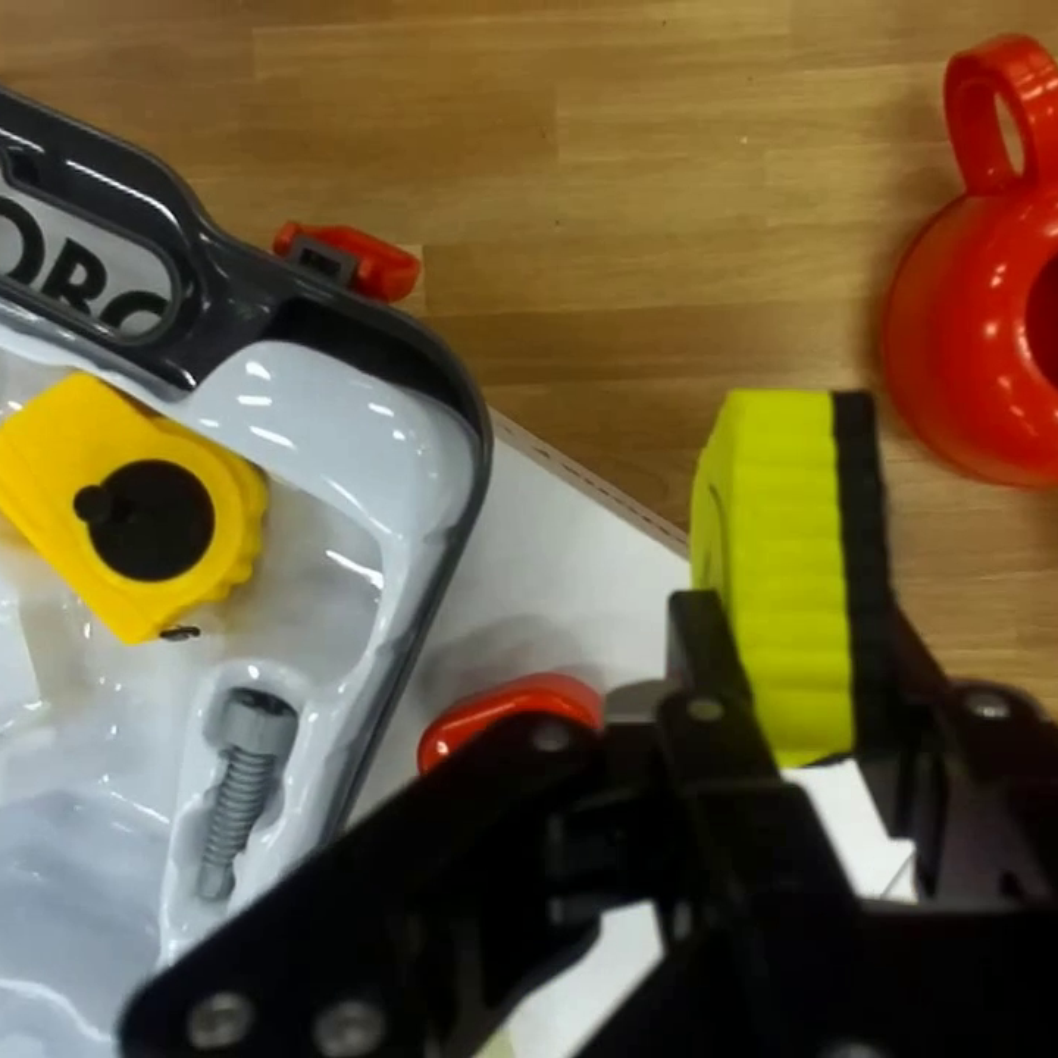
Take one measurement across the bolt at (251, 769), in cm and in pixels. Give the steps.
Real size ≈ 5.1 cm
Opposite edges: (233, 890), (263, 692)
Size in pixels = √((263 − 233)² + (890 − 692)²) = 200 px
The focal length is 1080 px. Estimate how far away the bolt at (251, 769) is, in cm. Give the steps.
Depth = focal length × real size / size in pixels = 1080 × 5.1 / 200 = 27.5 cm
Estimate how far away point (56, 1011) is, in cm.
27.1
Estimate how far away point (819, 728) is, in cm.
14.4
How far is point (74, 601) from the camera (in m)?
0.29
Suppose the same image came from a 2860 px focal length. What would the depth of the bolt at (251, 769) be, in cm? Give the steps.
Depth = focal length × real size / size in pixels = 2860 × 5.1 / 200 = 72.9 cm
